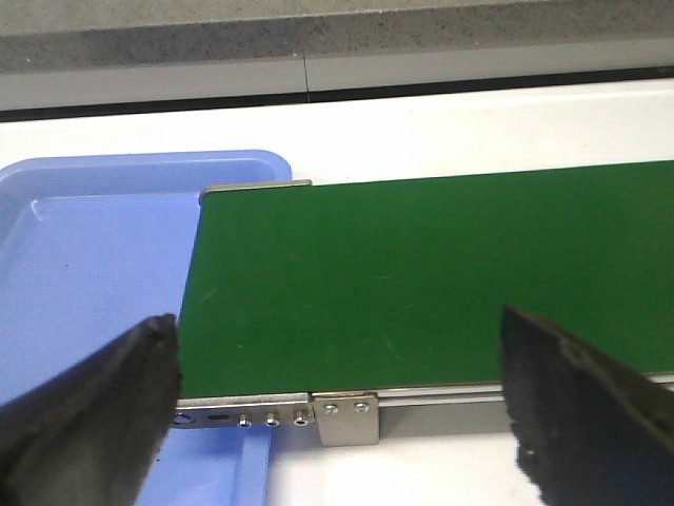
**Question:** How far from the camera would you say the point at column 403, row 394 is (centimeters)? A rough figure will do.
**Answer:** From the viewpoint of this photo, the point at column 403, row 394 is 26 cm away.

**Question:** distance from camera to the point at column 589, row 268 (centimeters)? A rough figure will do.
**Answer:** From where the picture was taken, the point at column 589, row 268 is about 30 cm away.

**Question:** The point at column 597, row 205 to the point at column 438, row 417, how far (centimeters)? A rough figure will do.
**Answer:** The real-world distance between the point at column 597, row 205 and the point at column 438, row 417 is approximately 17 cm.

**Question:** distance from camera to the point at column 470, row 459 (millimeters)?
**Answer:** From the viewpoint of this photo, the point at column 470, row 459 is 300 mm away.

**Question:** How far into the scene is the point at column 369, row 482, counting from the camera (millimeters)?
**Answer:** The distance between the lens and the point at column 369, row 482 is 296 mm.

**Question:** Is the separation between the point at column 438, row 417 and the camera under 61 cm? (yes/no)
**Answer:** Yes

